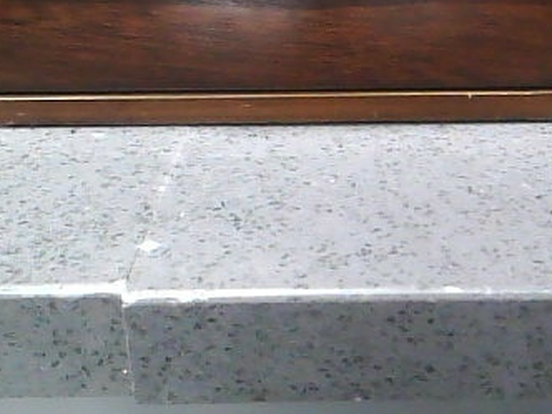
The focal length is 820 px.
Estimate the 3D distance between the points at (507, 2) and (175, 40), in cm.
13.5
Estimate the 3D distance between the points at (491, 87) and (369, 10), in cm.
6.0
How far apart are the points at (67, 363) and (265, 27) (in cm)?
15.1
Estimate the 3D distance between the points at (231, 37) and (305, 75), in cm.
3.4
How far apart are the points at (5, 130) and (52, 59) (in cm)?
3.8
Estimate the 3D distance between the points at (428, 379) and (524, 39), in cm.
15.0
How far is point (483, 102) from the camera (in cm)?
34.2
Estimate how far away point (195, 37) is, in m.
0.334
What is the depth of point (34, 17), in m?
0.331
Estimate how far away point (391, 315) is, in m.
0.239
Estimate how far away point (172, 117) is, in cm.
34.5
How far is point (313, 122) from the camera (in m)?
0.347
